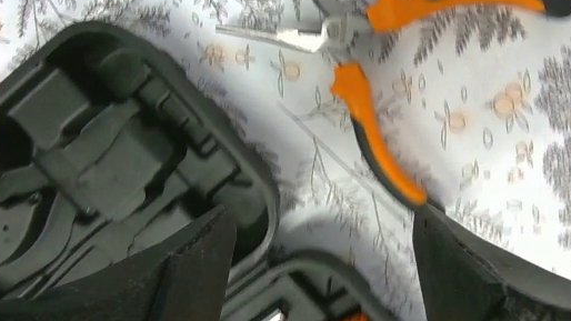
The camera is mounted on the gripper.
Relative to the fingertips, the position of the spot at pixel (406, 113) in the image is higher.
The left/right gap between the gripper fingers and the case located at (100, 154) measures 114 mm to the left.
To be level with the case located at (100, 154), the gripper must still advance 60 mm.
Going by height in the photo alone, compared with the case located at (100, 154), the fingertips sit lower.
